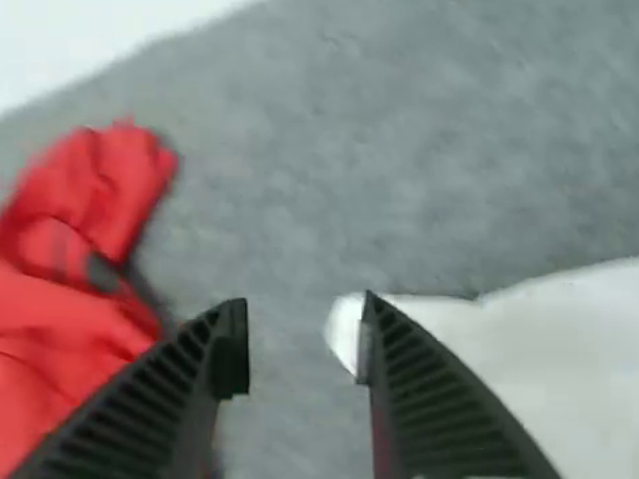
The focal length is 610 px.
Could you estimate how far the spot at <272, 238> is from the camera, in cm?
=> approximately 31.9 cm
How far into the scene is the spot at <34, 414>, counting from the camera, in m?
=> approximately 0.273 m
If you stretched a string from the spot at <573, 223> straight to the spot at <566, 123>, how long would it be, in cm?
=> approximately 5.5 cm
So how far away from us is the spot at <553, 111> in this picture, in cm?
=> approximately 30.4 cm
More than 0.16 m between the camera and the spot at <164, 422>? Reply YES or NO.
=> NO
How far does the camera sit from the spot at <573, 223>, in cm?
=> approximately 27.4 cm
